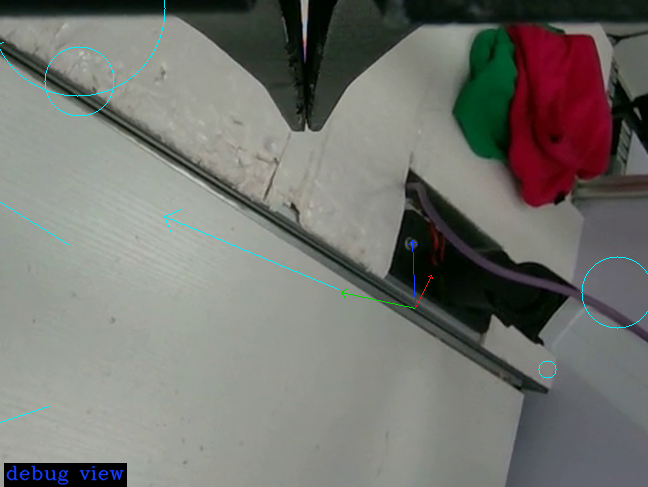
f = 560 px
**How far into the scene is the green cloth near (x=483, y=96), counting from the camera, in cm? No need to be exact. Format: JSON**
{"estimate_cm": 65}

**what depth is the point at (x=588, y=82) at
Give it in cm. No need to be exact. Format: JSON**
{"estimate_cm": 73}

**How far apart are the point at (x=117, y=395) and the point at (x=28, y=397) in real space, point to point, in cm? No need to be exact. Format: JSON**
{"estimate_cm": 6}

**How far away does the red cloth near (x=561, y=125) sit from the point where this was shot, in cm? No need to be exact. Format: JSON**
{"estimate_cm": 67}

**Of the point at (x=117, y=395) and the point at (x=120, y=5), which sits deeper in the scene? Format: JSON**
{"estimate": "point at (x=117, y=395)"}

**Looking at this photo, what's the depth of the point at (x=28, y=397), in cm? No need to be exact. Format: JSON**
{"estimate_cm": 34}

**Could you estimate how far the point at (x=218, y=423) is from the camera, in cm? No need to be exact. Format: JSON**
{"estimate_cm": 44}

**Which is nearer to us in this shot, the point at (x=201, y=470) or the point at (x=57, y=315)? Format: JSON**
{"estimate": "point at (x=57, y=315)"}

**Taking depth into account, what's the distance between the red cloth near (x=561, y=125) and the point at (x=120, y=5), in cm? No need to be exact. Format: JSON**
{"estimate_cm": 71}

